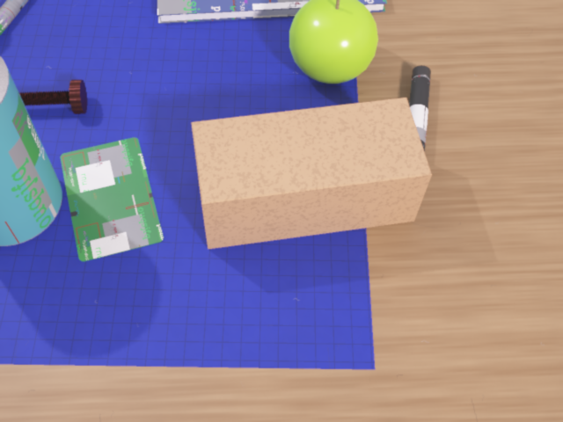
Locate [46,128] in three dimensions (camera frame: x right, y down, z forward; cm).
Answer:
(-16.5, -5.8, 49.3)

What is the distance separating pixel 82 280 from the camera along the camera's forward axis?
435 millimetres

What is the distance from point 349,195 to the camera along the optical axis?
0.419m

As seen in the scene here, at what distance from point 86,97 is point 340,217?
20.6cm

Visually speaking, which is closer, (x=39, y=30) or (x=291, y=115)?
(x=291, y=115)

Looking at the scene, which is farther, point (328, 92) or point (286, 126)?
point (328, 92)

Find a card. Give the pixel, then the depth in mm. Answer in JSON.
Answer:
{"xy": [110, 199], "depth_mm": 465}

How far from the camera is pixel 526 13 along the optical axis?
0.564 m

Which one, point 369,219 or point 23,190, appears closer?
point 23,190

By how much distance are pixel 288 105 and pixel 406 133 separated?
11.2 cm

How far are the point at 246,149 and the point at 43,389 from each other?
181 millimetres

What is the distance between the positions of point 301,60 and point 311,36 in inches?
0.81

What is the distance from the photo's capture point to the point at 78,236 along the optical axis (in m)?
0.450

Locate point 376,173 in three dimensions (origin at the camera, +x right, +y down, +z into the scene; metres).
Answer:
(0.056, -0.022, 0.413)

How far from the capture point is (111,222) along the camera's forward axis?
45.6 centimetres

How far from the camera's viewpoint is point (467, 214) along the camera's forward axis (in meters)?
0.467

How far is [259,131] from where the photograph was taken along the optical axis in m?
0.426

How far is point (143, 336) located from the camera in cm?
41.8
